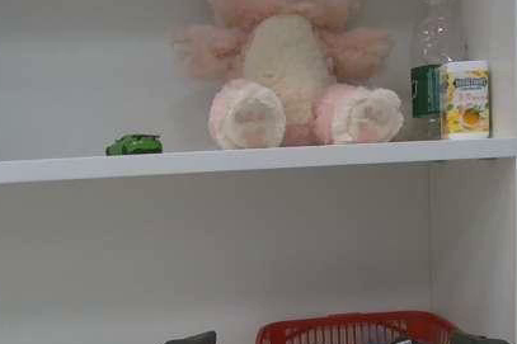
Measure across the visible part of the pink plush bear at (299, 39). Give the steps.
Physical span ≈ 21.4 cm
Endpoints: (183, 57), (368, 29)
Span in the image = sqrt((368 - 183)^2 + (57 - 29)^2) = 187 px
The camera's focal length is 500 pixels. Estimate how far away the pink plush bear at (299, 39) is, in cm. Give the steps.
Distance = focal length * physical span / span in the image = 500 * 21.4 / 187 = 57.2 cm
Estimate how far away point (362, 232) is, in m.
0.714
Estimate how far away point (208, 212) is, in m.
0.686
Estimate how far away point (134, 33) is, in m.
0.647
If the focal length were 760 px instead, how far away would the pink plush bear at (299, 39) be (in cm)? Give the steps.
Distance = focal length * physical span / span in the image = 760 * 21.4 / 187 = 87.0 cm
